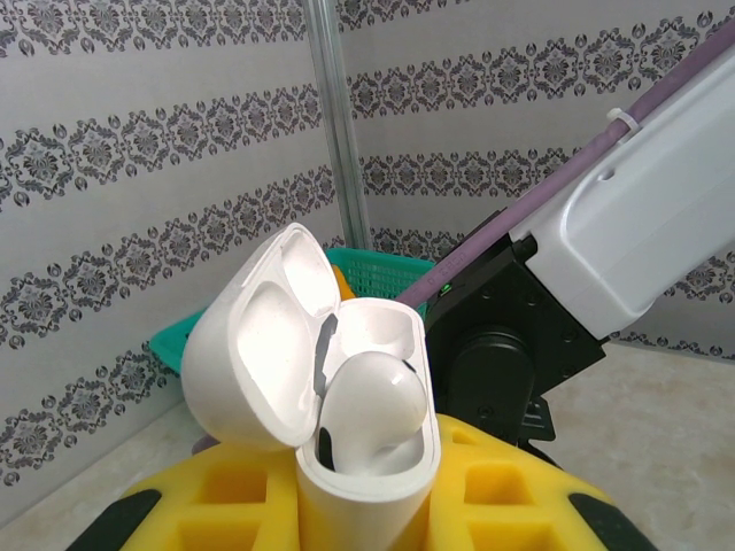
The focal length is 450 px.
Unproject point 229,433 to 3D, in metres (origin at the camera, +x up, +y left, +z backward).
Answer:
(-0.021, 0.018, -0.063)

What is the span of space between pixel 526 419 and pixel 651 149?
13.3 centimetres

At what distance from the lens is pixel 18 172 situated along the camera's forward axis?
44.8cm

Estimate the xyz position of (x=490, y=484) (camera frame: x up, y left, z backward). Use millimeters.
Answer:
(-33, -21, -72)

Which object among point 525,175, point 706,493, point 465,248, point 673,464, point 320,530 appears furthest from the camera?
point 525,175

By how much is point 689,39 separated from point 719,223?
0.464 m

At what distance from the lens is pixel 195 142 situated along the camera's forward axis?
0.598m

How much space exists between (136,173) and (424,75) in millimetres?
429

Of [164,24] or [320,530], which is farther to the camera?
[164,24]

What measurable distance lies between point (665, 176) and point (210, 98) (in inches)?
23.01

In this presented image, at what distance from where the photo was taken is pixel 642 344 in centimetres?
64.6

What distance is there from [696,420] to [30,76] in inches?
29.60

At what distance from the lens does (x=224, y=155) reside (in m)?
0.634

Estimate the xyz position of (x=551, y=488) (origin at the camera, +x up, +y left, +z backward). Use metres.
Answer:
(-0.030, -0.028, -0.065)

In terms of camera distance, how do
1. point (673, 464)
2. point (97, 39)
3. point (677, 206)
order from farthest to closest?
point (97, 39) > point (673, 464) > point (677, 206)

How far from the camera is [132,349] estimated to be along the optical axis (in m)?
0.562

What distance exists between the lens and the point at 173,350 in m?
0.580

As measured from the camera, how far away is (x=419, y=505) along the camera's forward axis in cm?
6.3

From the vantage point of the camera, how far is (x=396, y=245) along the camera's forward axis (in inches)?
32.99

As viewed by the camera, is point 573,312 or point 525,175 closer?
point 573,312

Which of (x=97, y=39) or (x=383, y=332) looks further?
(x=97, y=39)

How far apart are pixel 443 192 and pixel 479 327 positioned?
1.913ft

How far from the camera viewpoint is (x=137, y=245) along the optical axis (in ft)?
1.809
